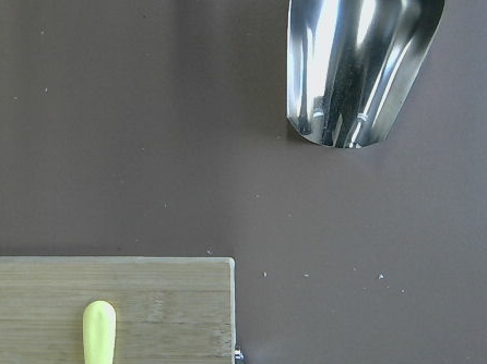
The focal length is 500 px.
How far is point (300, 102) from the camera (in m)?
0.338
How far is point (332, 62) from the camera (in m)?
0.333
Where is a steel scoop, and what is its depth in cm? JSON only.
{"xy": [364, 49], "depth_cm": 33.0}
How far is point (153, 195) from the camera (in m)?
0.363
